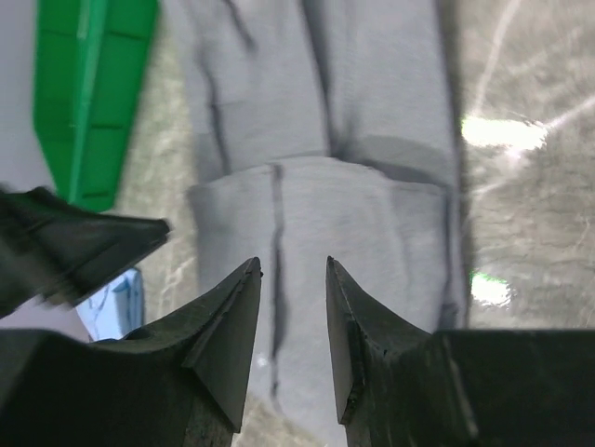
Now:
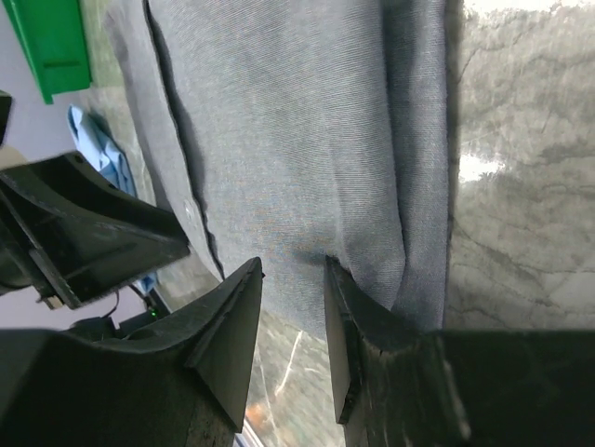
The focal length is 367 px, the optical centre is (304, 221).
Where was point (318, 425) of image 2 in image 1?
out of view
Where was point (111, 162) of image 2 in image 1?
[126, 279]
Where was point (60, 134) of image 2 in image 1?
hidden
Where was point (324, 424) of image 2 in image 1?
out of view
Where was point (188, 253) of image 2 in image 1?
hidden
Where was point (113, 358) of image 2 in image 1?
on the gripper
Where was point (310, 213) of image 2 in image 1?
hidden
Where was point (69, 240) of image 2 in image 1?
hidden
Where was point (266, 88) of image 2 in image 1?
hidden
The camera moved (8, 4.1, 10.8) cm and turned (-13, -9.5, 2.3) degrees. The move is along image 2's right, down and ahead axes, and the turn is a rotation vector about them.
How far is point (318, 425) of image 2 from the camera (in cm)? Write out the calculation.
Match in image 1: out of view, so can't triangulate
Depth by eye ≈ 23.1 cm
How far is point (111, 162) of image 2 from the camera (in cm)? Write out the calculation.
Match in image 1: (126, 279)
Lens distortion: small
Corrected for the turn = (126, 279) rotated by (13, 9.5, -2.3) degrees = (198, 199)
Shift in x = 198 − 111 = 87 px
Pixels from centre = 198 − 304 = -106 px
Depth = (focal length × move right − pixels from centre × move ahead) ÷ shift = (367 × 8 − (-106) × 10.8) ÷ 87 = (2936 − (-1144.8)) ÷ 87 = 4080.8 ÷ 87 = 46.9 cm
